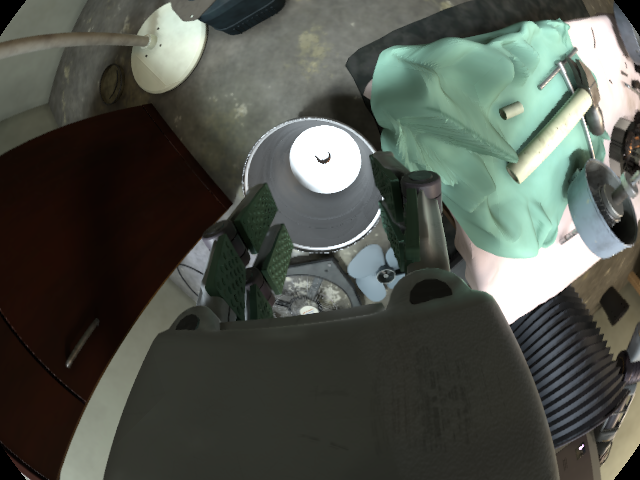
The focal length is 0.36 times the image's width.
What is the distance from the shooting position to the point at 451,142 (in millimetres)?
161

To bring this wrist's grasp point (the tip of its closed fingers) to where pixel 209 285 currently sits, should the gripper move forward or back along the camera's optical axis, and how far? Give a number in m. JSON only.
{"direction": "back", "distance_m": 0.066}

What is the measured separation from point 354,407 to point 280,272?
0.11m

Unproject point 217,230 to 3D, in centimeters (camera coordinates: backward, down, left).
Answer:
(-9.2, -0.4, 4.4)

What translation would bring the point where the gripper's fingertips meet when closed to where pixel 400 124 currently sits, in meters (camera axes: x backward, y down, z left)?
(-0.040, -0.084, -0.064)

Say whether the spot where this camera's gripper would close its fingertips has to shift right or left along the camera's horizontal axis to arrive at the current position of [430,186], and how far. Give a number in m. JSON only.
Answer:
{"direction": "right", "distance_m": 0.034}

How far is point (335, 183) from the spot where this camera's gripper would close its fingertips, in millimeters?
556

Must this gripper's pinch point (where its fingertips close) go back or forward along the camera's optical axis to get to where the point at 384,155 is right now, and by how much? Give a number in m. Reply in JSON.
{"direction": "back", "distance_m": 0.018}

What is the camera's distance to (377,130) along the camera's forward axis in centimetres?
56.3

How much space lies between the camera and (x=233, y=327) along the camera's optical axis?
1.94 inches

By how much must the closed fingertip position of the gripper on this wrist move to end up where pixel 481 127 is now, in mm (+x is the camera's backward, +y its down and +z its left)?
(-2, -73, -120)

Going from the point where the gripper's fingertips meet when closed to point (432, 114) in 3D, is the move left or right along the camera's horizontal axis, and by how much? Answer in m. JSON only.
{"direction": "right", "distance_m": 0.079}

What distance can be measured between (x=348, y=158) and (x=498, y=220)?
1.608 feet

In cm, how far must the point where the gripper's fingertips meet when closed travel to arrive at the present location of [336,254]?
68.5

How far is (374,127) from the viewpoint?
0.56m

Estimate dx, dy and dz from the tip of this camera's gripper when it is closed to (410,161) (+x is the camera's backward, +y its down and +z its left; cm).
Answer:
(-5.1, -5.5, -7.4)

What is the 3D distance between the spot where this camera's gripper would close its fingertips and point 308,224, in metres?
0.43

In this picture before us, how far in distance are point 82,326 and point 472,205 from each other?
57.3 centimetres

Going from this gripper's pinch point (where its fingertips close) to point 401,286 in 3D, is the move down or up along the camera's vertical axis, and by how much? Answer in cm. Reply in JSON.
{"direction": "down", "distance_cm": 2.2}

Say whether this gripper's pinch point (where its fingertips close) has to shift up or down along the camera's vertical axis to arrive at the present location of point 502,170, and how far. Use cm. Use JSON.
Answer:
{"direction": "up", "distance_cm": 5.5}
